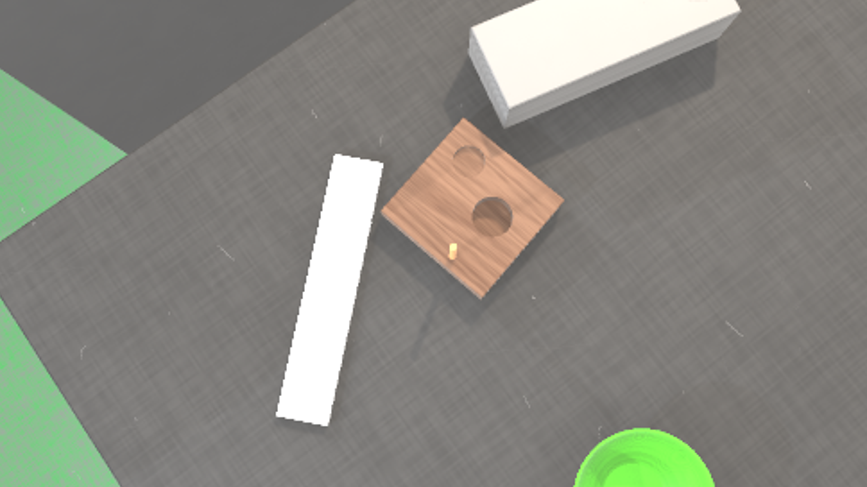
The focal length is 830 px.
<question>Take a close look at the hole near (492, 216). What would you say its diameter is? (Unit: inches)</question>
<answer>1</answer>
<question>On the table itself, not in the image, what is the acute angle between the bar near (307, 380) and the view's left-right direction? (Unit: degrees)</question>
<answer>79</answer>
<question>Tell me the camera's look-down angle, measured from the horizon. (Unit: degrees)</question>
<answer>82</answer>
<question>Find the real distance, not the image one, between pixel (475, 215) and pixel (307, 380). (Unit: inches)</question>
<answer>6</answer>
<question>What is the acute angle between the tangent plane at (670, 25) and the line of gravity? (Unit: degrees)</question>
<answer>89</answer>
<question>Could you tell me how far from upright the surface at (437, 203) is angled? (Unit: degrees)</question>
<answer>90</answer>
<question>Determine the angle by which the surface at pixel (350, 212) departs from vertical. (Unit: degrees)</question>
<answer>90</answer>
